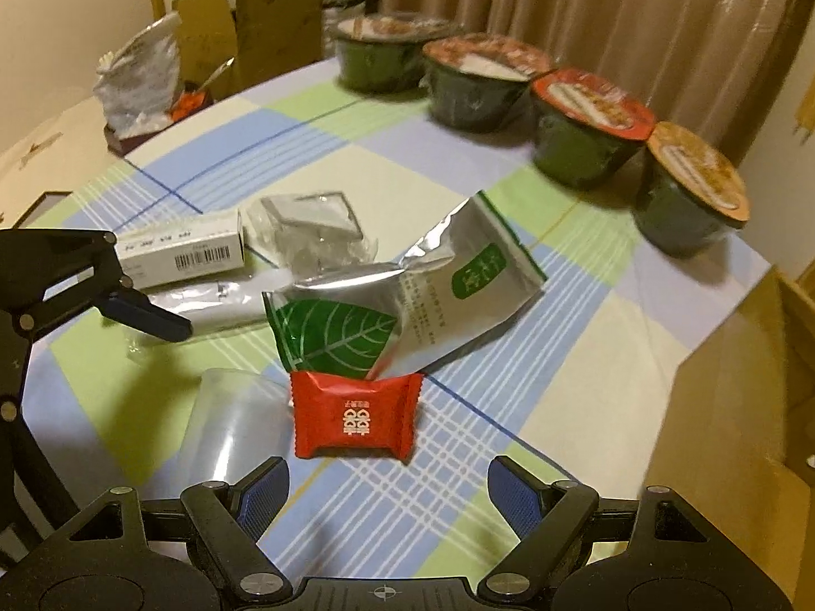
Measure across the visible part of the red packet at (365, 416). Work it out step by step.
Real size ≈ 6.5 cm
Edge pixels: (294, 415), (414, 417)
Apparent size = √((414 − 294)² + (417 − 415)²) = 120 px
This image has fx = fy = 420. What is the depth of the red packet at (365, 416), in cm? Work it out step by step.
Depth = focal length × real size / apparent size = 420 × 6.5 / 120 = 22.8 cm
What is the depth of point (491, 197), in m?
0.363
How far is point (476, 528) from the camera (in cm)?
21.4
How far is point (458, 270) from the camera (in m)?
0.238
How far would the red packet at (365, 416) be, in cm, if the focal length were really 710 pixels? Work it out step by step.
Depth = focal length × real size / apparent size = 710 × 6.5 / 120 = 38.5 cm
